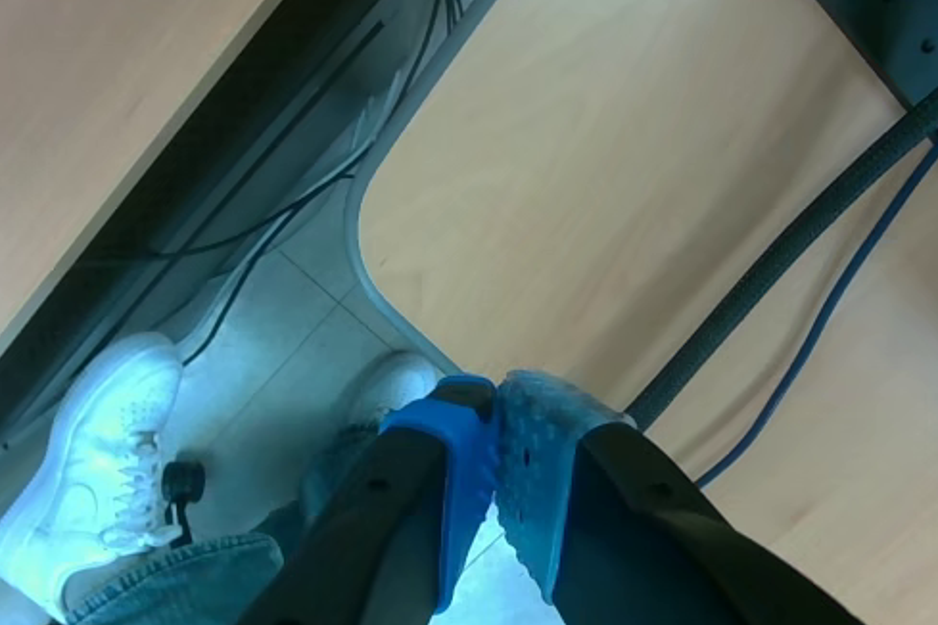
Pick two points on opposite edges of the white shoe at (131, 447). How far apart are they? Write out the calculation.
True size: about 24.8 cm
Opposite edges: (46, 608), (178, 359)
Size in the image = sqrt((178 - 46)^2 + (608 - 359)^2) = 282 px
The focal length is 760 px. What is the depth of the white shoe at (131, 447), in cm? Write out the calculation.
Depth = focal length * true size / size in the image = 760 * 24.8 / 282 = 66.8 cm
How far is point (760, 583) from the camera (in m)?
0.073
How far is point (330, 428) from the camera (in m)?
1.230
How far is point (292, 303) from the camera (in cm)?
116.9
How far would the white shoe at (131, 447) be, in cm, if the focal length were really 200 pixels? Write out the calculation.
Depth = focal length * true size / size in the image = 200 * 24.8 / 282 = 17.6 cm
